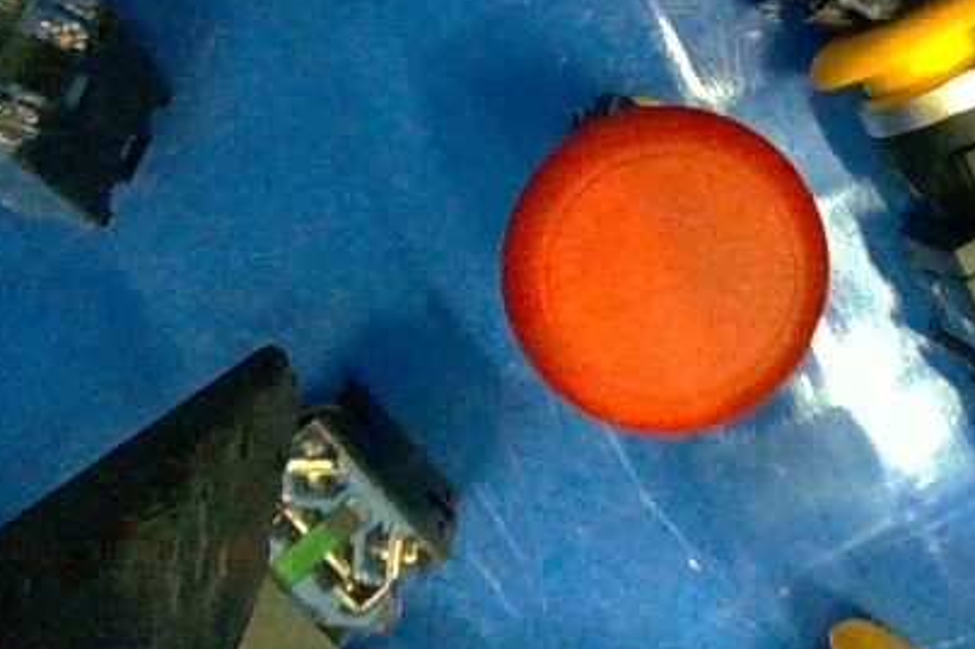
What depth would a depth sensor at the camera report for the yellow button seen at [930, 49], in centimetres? The range from the camera to the yellow button seen at [930, 49] is 14.7 cm.
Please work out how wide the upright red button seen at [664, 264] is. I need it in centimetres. A grasp on the upright red button seen at [664, 264] requires a jaw opening of about 3.6 cm.
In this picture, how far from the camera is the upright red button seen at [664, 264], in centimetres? The z-distance from the camera to the upright red button seen at [664, 264] is 10.5 cm.
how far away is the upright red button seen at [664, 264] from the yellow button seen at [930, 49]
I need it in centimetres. The vector from the yellow button seen at [930, 49] to the upright red button seen at [664, 264] has a length of 6.8 cm.
